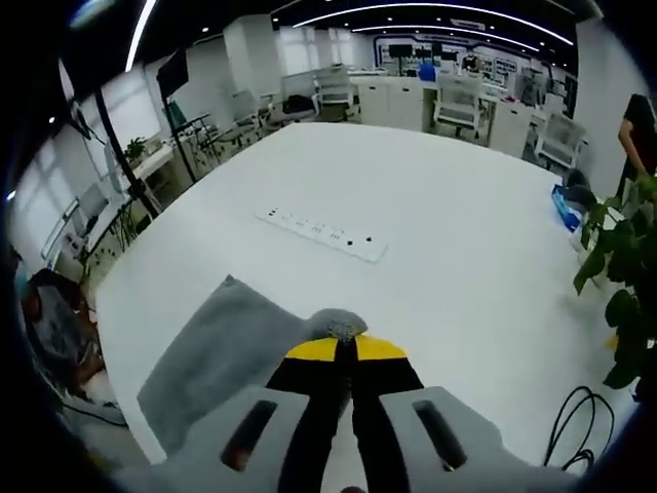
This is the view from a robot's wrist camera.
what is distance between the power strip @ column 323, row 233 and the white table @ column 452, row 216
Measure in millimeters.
258 mm or so.
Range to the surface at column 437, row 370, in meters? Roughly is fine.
Depth: 0.22 m.
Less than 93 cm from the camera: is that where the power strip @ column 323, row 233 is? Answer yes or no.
Yes
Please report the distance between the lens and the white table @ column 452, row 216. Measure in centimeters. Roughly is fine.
It's roughly 39 cm from the lens.
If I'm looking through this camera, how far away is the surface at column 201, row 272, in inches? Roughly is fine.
The camera is 15 in from the surface at column 201, row 272.
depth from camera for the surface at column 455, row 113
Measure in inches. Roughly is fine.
It's 70 in away.
